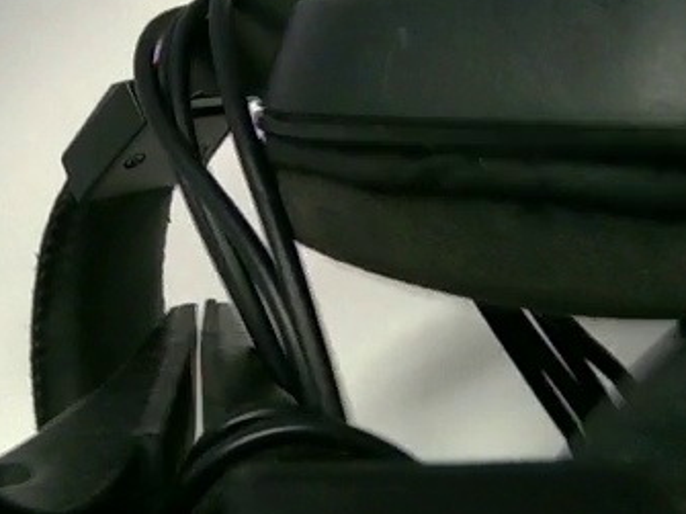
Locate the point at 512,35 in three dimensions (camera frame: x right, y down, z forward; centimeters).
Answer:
(1.7, -2.2, 8.3)

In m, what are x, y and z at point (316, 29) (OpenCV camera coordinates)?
(-0.003, -0.028, 0.098)

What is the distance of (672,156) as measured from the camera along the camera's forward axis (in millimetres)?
77

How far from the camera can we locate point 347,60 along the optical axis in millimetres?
94

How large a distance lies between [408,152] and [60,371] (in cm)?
9.0

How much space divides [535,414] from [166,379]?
173 mm

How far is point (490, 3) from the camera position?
0.085m

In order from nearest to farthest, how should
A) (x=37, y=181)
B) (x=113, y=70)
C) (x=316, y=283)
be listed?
1. (x=316, y=283)
2. (x=113, y=70)
3. (x=37, y=181)

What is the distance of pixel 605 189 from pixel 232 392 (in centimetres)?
4.9

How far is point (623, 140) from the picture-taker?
78 millimetres

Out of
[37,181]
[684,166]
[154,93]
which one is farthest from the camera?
[37,181]

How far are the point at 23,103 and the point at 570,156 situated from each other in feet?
1.381

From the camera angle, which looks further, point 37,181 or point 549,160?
point 37,181

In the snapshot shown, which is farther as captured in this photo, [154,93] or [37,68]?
[37,68]

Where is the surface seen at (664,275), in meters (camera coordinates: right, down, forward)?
(0.032, 0.002, 0.086)

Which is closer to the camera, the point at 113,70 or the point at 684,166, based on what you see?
the point at 684,166

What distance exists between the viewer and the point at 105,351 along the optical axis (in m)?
0.153

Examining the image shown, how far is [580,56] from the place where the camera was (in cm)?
7.9

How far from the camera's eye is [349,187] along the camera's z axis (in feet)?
0.319

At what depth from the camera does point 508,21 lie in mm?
83

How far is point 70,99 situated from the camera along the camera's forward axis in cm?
41.2

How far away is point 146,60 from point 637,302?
8.1 cm
